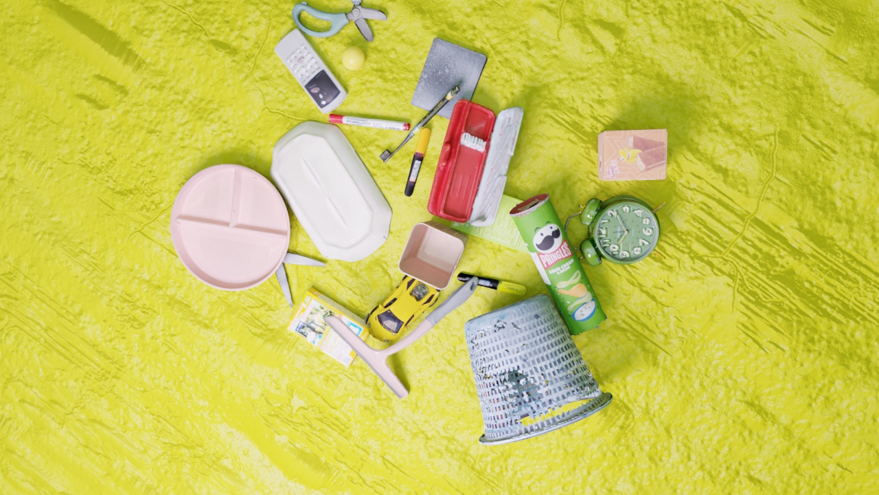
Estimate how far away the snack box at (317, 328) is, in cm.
116.0
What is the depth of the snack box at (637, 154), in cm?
100.1
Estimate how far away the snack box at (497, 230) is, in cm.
108.3
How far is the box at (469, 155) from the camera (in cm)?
101.9
